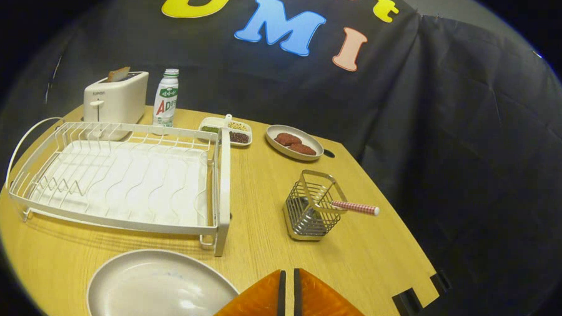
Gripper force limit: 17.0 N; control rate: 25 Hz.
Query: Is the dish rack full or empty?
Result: The dish rack is empty.
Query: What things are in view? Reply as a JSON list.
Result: ["toaster", "white and green bottle", "dish rack", "divided dish", "plate with reddish-brown pieces", "wire basket", "empty plate", "table", "dark cloth backdrop", "colored letters", "orange gripper fingers"]
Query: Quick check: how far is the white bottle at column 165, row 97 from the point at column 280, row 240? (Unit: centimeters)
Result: ~43.8 cm
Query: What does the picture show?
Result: A robot gripper's view of a wooden-topped table holding a white dish rack, a toaster, a bottle, plates and a small wire basket, with a dark cloth behind.
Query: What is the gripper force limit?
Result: 17.0 N
